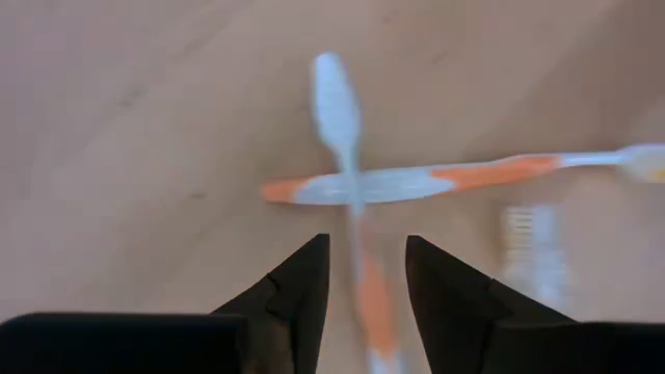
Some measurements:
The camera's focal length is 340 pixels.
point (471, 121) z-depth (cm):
13.6
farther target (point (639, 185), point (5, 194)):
point (639, 185)
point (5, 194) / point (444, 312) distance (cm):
13.1
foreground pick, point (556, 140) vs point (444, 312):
point (444, 312)
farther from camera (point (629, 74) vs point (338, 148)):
point (629, 74)
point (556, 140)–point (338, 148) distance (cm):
9.9
